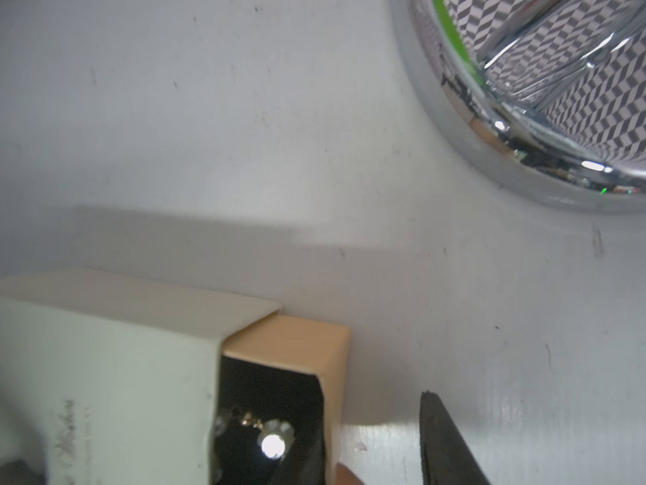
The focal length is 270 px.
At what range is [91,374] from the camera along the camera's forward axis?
0.281 ft

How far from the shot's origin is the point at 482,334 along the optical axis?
0.09 meters

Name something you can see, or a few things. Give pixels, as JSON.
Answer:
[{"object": "earrings", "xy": [272, 445]}]

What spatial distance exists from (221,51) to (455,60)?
0.09 metres

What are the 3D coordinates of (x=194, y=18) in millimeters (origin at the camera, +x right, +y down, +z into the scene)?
(-49, -81, 113)

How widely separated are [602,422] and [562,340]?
0.100ft

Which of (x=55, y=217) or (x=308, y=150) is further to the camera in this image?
(x=55, y=217)

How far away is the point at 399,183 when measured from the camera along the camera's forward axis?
3.84 inches

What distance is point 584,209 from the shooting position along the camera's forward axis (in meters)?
0.08

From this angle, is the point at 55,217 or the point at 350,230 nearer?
the point at 350,230

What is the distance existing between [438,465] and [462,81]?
98 millimetres

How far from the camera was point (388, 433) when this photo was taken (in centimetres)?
10.1

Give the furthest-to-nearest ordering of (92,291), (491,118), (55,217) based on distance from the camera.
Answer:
(55,217) → (92,291) → (491,118)

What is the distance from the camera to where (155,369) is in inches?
3.16

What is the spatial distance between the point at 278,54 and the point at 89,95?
0.08 meters

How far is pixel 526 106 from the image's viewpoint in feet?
0.24

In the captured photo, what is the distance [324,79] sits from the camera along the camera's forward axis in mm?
102

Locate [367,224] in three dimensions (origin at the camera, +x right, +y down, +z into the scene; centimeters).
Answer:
(1.7, -0.6, 10.1)
